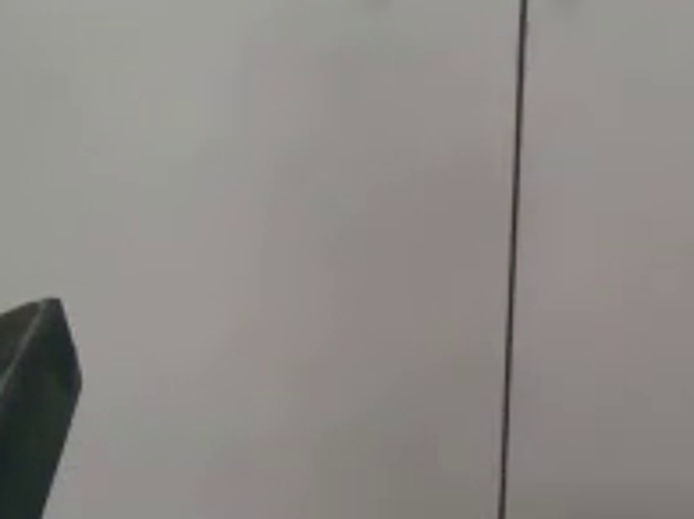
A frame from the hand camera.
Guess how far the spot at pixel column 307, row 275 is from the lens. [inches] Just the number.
23.3
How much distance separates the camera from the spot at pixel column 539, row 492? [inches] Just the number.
26.9
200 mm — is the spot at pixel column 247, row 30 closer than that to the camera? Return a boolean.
false
